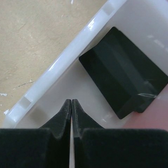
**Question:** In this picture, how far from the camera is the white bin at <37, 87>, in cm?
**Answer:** 10.4

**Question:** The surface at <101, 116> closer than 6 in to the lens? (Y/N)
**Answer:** N.

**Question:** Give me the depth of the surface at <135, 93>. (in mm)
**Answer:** 177

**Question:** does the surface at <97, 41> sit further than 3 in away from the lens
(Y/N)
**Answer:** Y.

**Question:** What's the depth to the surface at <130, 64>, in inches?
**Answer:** 6.9

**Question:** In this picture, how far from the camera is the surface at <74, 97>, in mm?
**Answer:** 185

